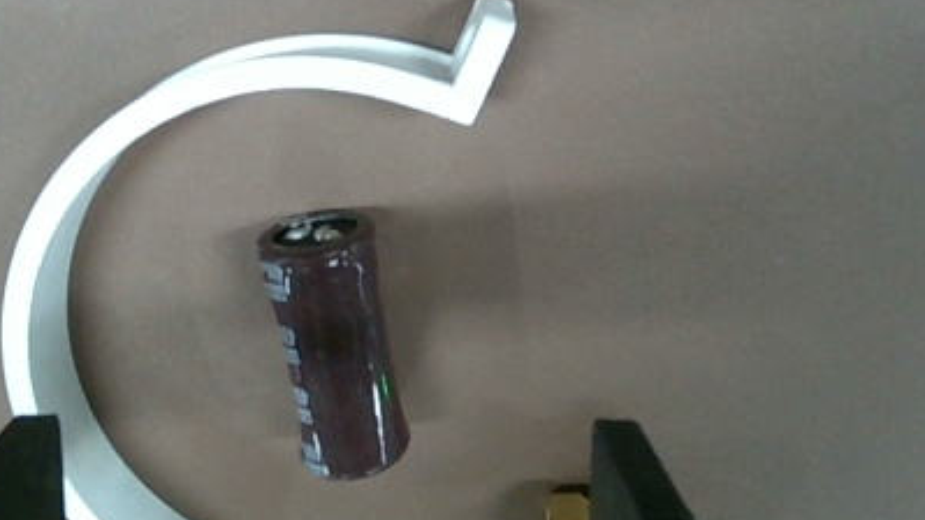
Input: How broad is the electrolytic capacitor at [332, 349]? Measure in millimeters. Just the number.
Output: 25
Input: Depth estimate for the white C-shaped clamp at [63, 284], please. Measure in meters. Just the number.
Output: 0.240
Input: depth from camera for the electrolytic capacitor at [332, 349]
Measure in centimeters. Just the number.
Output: 21.5
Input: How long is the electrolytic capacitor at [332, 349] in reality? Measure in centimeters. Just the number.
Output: 6.7
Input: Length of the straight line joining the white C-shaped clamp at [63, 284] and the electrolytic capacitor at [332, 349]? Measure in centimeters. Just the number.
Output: 7.9
